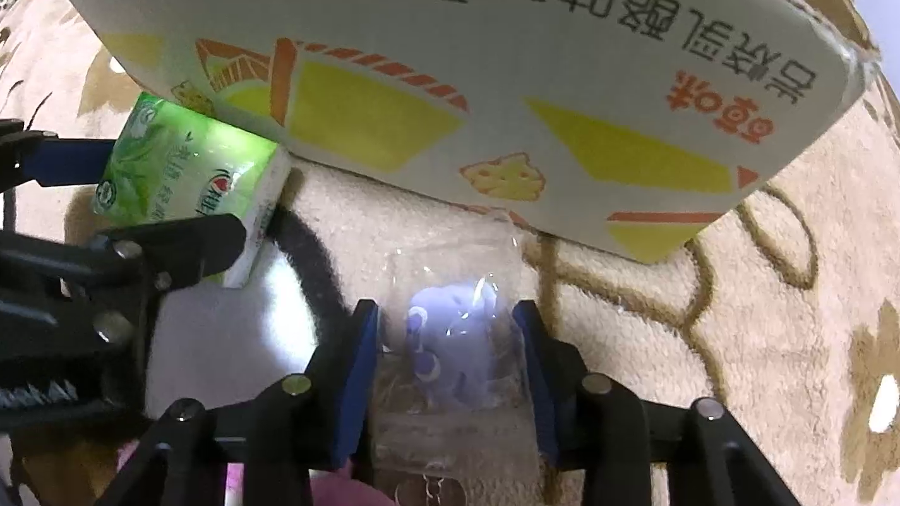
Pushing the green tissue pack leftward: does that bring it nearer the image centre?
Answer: No.
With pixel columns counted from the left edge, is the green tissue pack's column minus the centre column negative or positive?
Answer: Negative.
